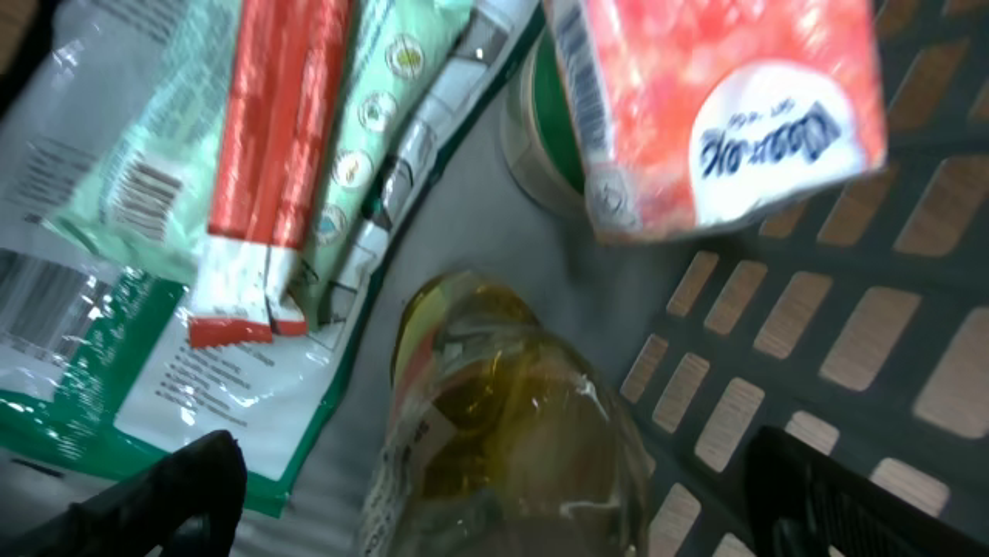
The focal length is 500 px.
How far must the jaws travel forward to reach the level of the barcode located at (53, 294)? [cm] 7.3
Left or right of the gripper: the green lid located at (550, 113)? right
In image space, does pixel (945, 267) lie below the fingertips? no
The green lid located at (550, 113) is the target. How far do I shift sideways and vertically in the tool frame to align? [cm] right by 1.6 / up by 5.3
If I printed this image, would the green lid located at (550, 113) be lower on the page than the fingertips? no
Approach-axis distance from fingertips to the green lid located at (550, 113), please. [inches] 2.7
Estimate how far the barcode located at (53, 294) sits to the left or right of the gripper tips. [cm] left by 14.4
